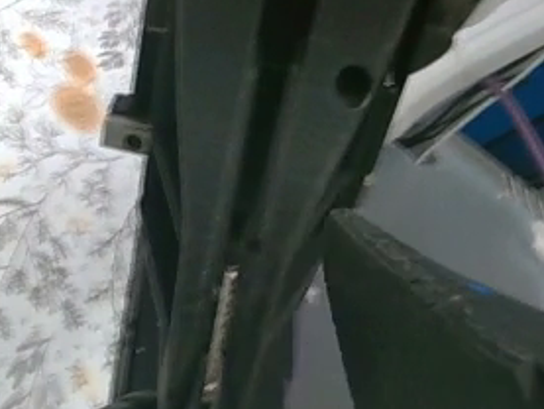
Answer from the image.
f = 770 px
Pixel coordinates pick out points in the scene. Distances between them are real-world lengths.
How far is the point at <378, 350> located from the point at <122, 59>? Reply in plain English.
In the real scene, the point at <378, 350> and the point at <122, 59> are separated by 49.8 cm, point to point.
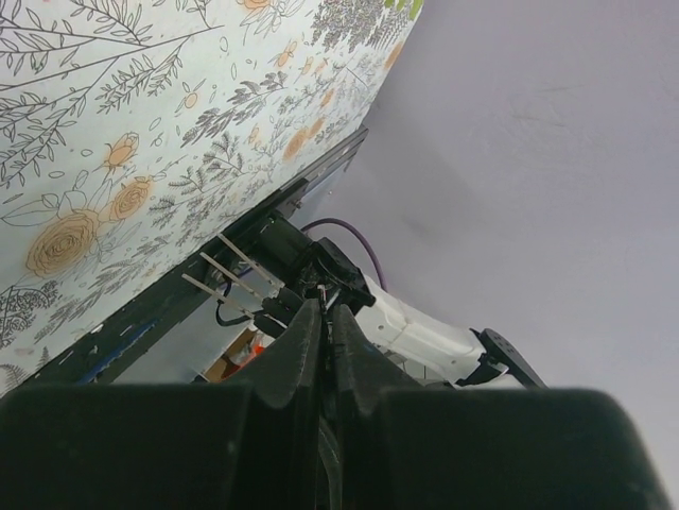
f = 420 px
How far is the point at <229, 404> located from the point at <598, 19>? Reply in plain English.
In the real scene, the point at <229, 404> and the point at <598, 19> are separated by 61.2 cm, point to point.
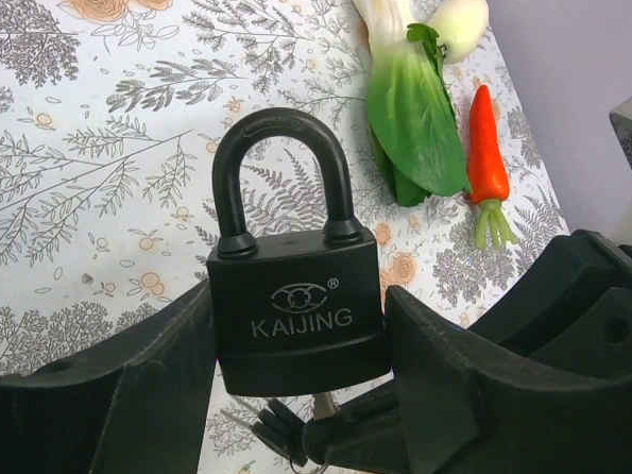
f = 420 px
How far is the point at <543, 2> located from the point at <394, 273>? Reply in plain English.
In the real scene, the point at <543, 2> and the point at <394, 273> are separated by 44.3 cm, point to point.
